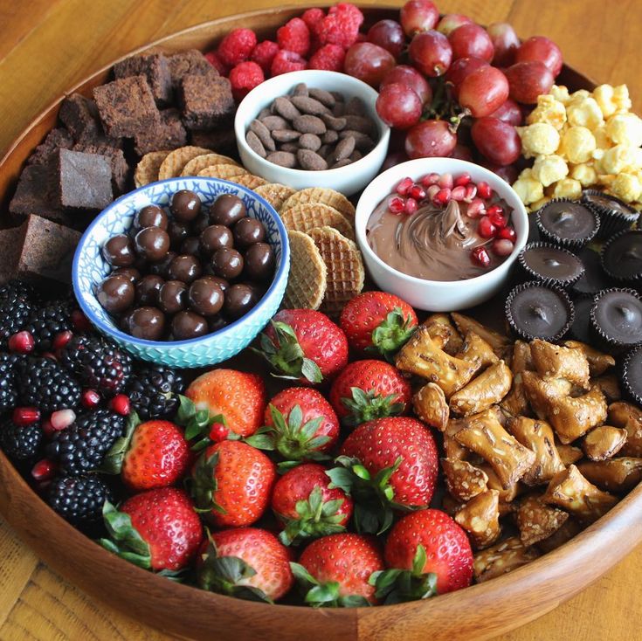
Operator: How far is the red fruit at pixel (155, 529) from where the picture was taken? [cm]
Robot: 48.9
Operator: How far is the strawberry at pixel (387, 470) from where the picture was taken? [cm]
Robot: 48.9
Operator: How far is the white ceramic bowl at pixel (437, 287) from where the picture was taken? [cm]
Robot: 57.9
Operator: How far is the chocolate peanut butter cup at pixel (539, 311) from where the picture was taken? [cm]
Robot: 56.5
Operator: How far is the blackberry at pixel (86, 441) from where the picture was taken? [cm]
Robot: 50.4
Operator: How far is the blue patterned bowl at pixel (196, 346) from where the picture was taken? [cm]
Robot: 53.8
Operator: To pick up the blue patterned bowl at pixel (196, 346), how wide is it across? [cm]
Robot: 11.2
